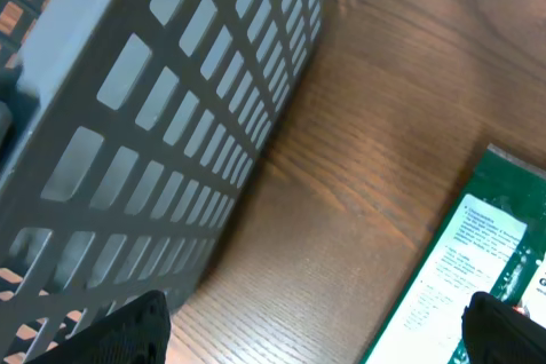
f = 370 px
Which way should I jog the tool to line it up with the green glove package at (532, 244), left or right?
right
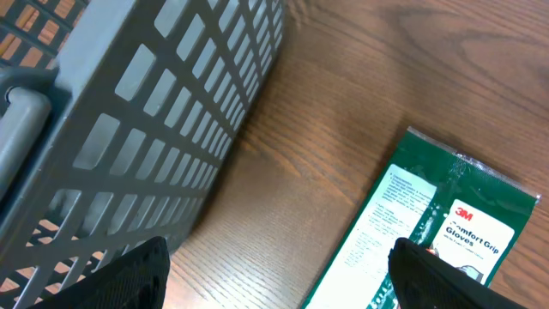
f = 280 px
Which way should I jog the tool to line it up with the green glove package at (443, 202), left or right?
right
